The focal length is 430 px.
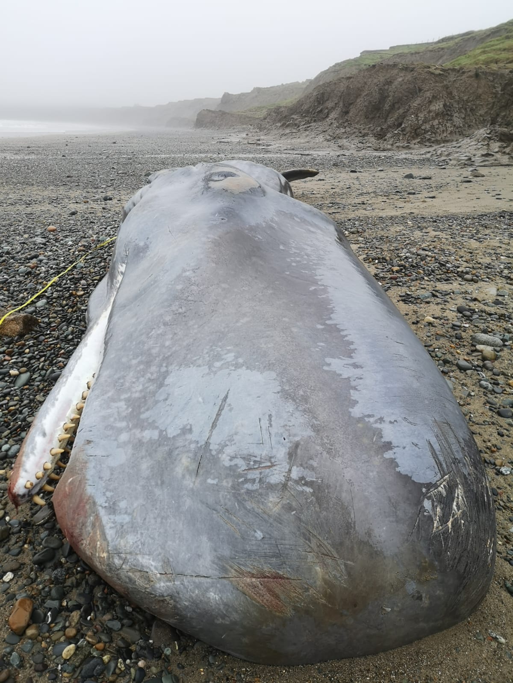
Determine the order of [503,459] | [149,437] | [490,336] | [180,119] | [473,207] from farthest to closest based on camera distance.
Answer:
[180,119] > [473,207] > [490,336] > [503,459] > [149,437]

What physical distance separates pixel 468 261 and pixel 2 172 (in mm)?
11750

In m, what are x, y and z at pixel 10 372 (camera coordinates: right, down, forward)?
(-1.64, 0.21, 2.86)

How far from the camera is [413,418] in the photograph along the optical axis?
4.19ft

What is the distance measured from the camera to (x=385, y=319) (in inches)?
66.0

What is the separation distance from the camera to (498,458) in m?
2.23

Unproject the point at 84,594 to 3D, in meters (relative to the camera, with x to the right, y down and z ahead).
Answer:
(-0.61, 0.91, 1.53)

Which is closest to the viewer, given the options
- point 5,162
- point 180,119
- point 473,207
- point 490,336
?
point 490,336

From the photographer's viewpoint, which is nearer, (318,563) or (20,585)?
(318,563)

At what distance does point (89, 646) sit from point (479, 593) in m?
1.24

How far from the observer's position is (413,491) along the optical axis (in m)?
1.16

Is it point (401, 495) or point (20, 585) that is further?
point (20, 585)

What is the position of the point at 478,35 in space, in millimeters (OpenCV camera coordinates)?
(15082, -20870, 29125)

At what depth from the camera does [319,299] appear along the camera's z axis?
5.52 feet

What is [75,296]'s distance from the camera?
12.8 feet

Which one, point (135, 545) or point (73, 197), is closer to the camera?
point (135, 545)

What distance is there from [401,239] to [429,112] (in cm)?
1422

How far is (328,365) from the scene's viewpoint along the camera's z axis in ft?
4.53

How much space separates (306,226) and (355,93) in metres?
22.3

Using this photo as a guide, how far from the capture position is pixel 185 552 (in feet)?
3.85

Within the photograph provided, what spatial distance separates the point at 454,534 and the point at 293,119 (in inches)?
1059

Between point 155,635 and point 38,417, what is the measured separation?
1.06 meters

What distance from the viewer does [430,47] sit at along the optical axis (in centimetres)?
3186
